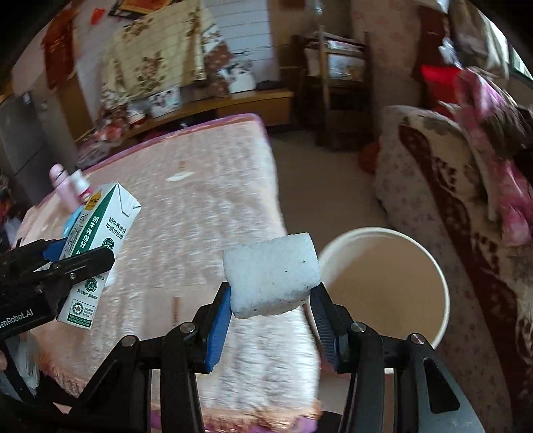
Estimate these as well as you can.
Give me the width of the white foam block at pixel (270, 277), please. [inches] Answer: approximately 1.9 in
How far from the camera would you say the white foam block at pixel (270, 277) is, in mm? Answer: approximately 107 mm
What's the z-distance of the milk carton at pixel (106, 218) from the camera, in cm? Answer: approximately 11.4 cm
